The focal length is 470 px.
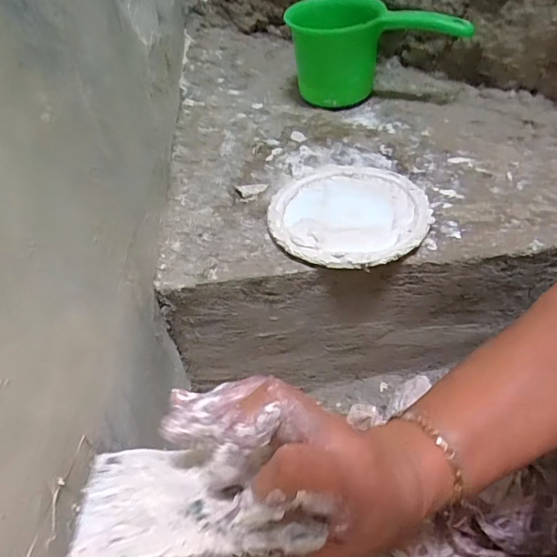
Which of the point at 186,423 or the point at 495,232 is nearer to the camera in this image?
the point at 186,423

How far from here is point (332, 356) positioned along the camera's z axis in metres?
0.59

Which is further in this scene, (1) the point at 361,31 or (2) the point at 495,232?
(1) the point at 361,31

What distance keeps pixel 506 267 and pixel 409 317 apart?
11.8cm

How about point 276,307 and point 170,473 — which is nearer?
point 170,473

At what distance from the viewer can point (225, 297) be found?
49.7 centimetres

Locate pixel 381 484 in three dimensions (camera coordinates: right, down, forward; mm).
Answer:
(50, 100, 231)

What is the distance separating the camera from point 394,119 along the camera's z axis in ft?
2.16

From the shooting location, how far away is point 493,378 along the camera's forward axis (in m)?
0.32

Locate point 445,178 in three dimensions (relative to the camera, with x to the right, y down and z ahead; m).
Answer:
(0.201, -0.120, 0.561)

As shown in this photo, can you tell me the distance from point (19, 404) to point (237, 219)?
1.144 ft

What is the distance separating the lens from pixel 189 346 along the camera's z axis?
0.56 meters

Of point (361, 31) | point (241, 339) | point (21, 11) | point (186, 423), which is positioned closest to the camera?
point (186, 423)

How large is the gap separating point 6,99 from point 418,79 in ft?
1.97

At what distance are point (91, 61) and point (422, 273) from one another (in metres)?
0.36

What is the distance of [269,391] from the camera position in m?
0.21

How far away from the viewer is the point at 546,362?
31.4cm

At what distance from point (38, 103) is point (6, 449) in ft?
0.62

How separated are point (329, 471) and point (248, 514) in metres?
0.04

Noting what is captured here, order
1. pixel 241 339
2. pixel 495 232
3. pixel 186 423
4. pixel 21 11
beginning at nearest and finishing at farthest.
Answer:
pixel 186 423
pixel 21 11
pixel 495 232
pixel 241 339

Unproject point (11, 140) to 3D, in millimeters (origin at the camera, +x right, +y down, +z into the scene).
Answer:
(-137, -71, 244)

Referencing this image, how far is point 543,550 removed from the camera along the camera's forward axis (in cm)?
46.4

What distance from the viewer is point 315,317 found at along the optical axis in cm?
53.2
